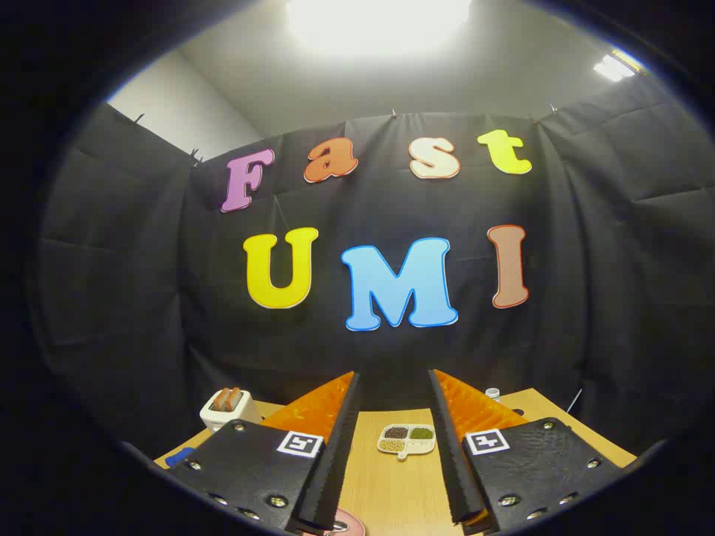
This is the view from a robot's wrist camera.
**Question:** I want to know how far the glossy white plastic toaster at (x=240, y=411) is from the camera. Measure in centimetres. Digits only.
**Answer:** 44

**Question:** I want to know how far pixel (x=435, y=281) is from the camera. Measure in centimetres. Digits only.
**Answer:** 67

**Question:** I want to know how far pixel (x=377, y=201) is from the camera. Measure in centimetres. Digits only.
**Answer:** 72

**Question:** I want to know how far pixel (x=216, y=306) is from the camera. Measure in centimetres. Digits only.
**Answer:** 76

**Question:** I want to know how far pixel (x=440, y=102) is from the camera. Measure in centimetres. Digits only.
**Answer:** 109

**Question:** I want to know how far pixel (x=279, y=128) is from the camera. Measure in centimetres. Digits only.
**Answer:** 141

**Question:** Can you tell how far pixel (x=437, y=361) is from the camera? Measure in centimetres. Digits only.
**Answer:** 66

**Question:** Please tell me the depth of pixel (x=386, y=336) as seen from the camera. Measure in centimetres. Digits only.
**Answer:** 69

